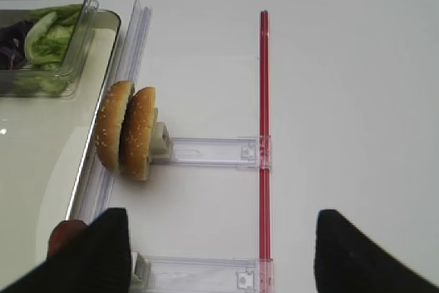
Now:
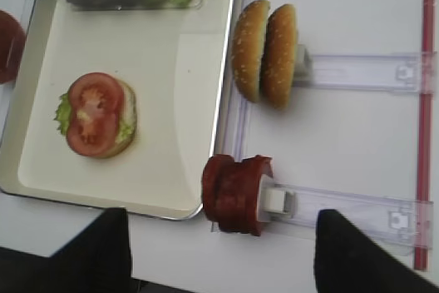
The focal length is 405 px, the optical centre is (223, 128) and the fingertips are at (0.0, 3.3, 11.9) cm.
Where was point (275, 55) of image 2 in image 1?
[135, 122]
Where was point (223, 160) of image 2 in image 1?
[74, 225]
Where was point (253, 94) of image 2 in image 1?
[112, 158]
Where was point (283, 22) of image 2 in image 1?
[144, 96]
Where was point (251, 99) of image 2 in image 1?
[111, 164]
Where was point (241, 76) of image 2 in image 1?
[102, 140]
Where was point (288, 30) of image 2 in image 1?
[148, 102]
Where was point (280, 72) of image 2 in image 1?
[139, 136]
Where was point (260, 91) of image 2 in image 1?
[120, 155]
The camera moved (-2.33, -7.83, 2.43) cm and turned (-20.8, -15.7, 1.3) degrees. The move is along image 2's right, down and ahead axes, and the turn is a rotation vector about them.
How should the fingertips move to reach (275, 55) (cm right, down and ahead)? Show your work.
In image 1: (135, 122)
Lens distortion: small
With the camera's turn undone = (135, 122) rotated by (20.8, 15.7, -1.3) degrees = (244, -31)
Parallax in y = -31 - 55 = -86 px
Pixels from centre = -31 - 128 = -159 px
Depth = (focal length × move down - pixels from centre × move ahead) / parallax = (405 × (-7.83) - (-159) × 2.43) / (-86) = (-3171.15 - (-386.37)) / (-86) = -2784.78 / (-86) = 32.4 cm
Right of the camera = (x - centre x) × depth / focal length = (275 - 223) × 32.4 / 405 = 4.2 cm
Down from the camera = (y - centre y) × depth / focal length = (55 - 128) × 32.4 / 405 = -5.8 cm
From the fingertips = (right, down, depth) - fingertips = (4.2, -5.8, 32.4) - (0.0, 3.3, 11.9) = (4.2, -9.1, 20.5) cm
Between the fingers? no
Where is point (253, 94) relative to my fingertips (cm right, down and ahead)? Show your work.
In image 1: (112, 158)
Lens distortion: small
With the camera's turn undone = (112, 158) rotated by (20.8, 15.7, -1.3) degrees = (224, 10)
Parallax in y = 10 - 94 = -84 px
Pixels from centre = 10 - 128 = -118 px
Depth = (focal length × move down - pixels from centre × move ahead) / parallax = (405 × (-7.83) - (-118) × 2.43) / (-84) = (-3171.15 - (-286.74)) / (-84) = -2884.41 / (-84) = 34.3 cm
Right of the camera = (x - centre x) × depth / focal length = (253 - 223) × 34.3 / 405 = 2.5 cm
Down from the camera = (y - centre y) × depth / focal length = (94 - 128) × 34.3 / 405 = -2.9 cm
From the fingertips = (right, down, depth) - fingertips = (2.5, -2.9, 34.3) - (0.0, 3.3, 11.9) = (2.5, -6.2, 22.4) cm
Between the fingers? no
